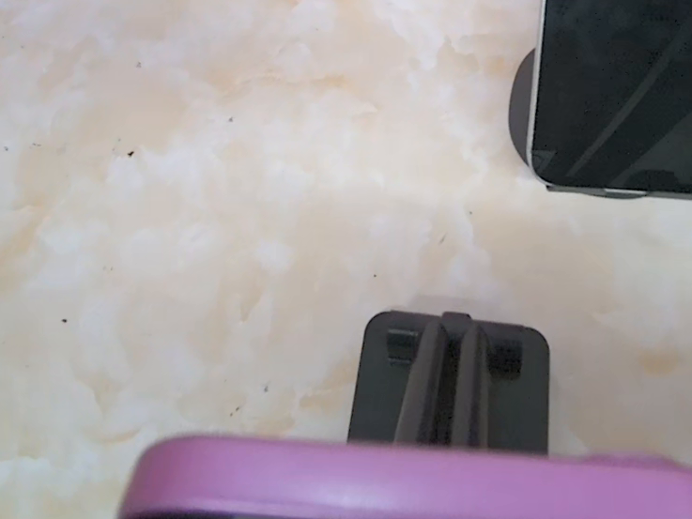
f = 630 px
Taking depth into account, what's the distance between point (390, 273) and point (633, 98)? Around 11.5 cm
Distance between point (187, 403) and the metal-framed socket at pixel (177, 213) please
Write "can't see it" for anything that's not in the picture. can't see it
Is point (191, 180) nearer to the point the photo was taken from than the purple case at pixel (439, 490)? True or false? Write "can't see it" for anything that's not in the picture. False
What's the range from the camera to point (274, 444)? Around 7.3 cm
